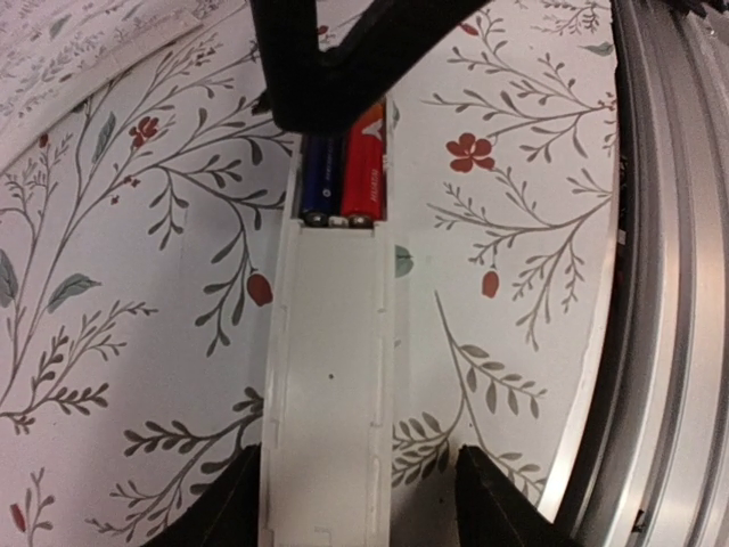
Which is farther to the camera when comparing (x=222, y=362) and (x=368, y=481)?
(x=222, y=362)

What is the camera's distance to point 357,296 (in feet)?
0.290

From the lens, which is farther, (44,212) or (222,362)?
(44,212)

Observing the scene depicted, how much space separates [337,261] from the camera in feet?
0.300

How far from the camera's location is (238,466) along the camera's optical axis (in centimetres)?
7.9

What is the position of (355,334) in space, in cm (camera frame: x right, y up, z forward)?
(-0.1, -1.5, 8.5)

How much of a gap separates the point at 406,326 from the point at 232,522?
0.227 feet

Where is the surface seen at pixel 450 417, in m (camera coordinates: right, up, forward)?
(0.025, -0.041, 0.101)

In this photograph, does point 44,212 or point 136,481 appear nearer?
point 136,481

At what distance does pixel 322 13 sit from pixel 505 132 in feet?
0.356

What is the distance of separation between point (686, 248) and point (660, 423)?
0.230 ft

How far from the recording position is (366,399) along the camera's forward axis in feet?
0.263

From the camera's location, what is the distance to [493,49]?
0.153 meters

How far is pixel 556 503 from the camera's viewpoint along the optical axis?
0.092m

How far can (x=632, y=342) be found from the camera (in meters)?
0.110

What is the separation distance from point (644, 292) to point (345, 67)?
0.409 feet

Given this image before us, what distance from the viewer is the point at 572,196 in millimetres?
125

